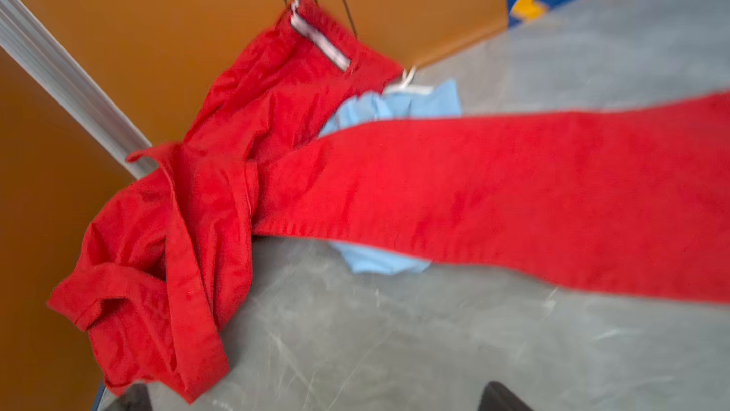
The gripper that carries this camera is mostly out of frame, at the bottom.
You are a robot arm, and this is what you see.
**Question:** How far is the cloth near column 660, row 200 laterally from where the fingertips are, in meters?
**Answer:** 0.242 m right

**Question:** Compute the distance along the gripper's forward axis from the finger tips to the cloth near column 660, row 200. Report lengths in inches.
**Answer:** 6.0 in

